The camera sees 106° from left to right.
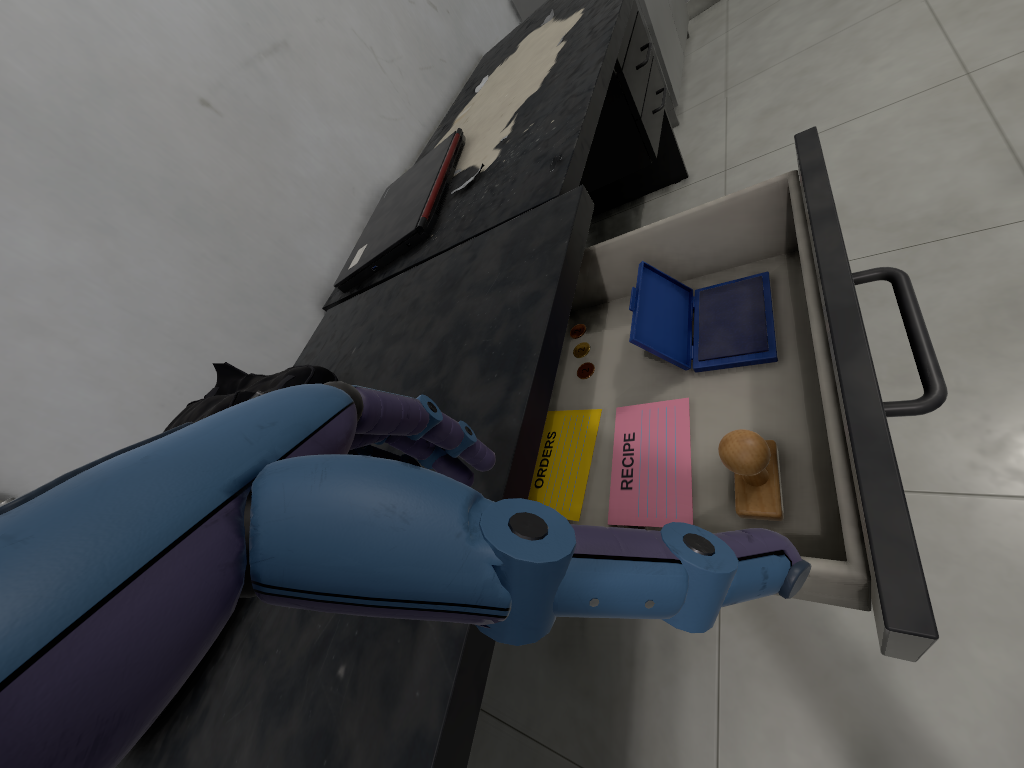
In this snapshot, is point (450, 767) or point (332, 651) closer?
point (450, 767)

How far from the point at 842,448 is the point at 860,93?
171.3cm

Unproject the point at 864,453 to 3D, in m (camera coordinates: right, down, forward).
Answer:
(0.180, 0.035, 0.199)

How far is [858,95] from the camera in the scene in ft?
4.154

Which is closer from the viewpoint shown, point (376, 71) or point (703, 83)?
point (376, 71)

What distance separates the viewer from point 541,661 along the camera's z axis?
92.2 centimetres

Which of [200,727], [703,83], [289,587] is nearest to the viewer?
[289,587]

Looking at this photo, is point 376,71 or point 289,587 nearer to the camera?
point 289,587

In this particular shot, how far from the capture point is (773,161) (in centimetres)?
133.3

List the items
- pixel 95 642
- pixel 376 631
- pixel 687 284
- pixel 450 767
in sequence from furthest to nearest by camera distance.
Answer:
pixel 687 284 > pixel 376 631 > pixel 450 767 > pixel 95 642

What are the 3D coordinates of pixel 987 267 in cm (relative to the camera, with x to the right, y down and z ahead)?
(99.1, -24.3, 81.5)

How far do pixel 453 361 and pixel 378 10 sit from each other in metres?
1.225

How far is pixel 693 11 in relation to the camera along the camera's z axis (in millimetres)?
2313

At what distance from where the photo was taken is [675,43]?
1.825 meters

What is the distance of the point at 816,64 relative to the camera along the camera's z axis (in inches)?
57.72

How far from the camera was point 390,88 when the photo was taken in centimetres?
106.6

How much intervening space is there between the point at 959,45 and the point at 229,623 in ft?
7.041

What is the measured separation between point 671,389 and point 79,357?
32.10 inches

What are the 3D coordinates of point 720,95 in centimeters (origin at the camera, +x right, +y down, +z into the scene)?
(92.5, -128.0, 173.4)

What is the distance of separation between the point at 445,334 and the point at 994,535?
911 mm

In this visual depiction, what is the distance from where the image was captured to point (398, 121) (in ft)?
3.530

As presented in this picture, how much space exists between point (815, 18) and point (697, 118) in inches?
21.93

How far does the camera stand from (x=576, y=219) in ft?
1.385
